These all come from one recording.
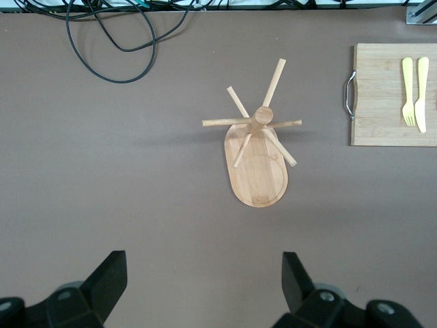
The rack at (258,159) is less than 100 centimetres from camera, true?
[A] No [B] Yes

B

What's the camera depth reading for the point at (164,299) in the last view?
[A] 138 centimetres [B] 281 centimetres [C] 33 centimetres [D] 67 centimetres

D

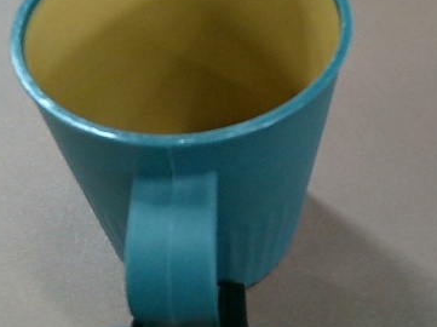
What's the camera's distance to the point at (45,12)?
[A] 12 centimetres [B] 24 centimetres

A

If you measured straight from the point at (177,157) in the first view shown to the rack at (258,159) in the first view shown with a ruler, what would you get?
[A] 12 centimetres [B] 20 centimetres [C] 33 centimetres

B

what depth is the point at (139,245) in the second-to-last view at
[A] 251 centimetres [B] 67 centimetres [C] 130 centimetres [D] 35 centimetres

B

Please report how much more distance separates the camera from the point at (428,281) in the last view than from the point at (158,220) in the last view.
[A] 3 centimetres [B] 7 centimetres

B

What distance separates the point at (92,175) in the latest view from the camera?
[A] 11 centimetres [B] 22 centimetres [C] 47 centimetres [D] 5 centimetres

A

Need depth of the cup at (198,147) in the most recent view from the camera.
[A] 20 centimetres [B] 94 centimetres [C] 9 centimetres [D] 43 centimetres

C

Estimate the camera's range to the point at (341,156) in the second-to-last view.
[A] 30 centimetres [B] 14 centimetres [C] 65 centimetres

C

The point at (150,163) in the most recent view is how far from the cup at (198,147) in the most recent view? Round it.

1 centimetre

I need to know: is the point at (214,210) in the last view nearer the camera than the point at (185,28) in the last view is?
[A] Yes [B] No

A

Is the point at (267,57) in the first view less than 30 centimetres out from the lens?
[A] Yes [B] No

B

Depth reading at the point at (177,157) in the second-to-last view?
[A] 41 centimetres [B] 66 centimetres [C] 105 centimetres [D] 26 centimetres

B

